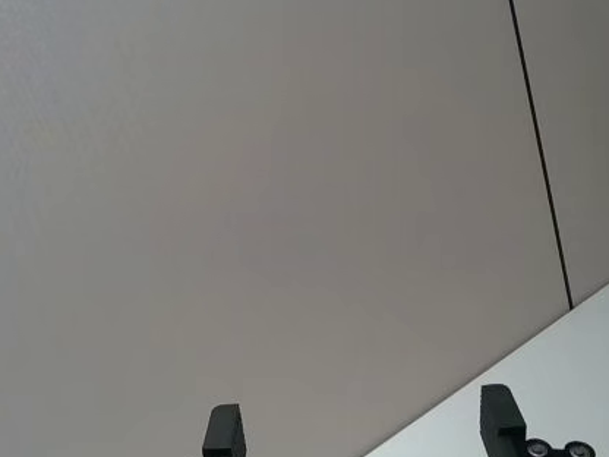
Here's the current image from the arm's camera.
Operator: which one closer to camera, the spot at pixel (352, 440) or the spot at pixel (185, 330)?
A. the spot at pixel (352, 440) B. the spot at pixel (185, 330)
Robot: B
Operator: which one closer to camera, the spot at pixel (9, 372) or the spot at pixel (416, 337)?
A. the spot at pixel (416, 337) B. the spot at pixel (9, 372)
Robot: B
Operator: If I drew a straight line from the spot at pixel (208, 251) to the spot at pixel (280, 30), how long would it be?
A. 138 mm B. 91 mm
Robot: A
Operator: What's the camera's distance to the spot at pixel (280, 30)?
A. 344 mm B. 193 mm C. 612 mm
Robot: A
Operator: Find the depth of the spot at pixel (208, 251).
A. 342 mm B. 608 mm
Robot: A
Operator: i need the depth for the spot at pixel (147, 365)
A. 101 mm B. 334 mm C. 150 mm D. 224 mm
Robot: B
